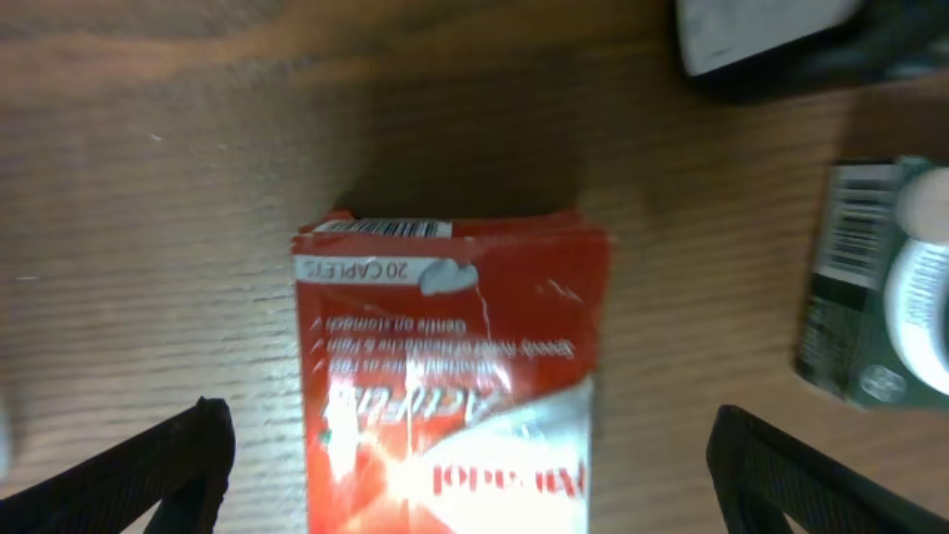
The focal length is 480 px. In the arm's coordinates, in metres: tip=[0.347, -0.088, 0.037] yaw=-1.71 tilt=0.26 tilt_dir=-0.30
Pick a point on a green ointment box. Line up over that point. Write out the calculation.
Green ointment box: pixel (871, 355)
Going straight down, the gripper lands at: (466, 408)
Gap right in the picture: about 0.102 m
Gap up in the picture: about 0.008 m
Picture right, in the arm's axes = (cos(yaw), sin(yaw)) = (cos(-1.71), sin(-1.71)) = (-0.139, -0.990)
Picture up, in the arm's axes = (-sin(yaw), cos(yaw)) = (0.990, -0.139)
Move = gap right * picture right + gap up * picture up = 0.102 * (-0.139, -0.990) + 0.008 * (0.990, -0.139) = (-0.006, -0.102) m
Goal = tip + move = (0.347, -0.088) + (-0.006, -0.102) = (0.341, -0.190) m
Length of the move = sqrt((-0.006)^2 + (-0.102)^2) = 0.102 m
Lined up before the move (within 0.02 m)? 0.102 >= 0.02, so no
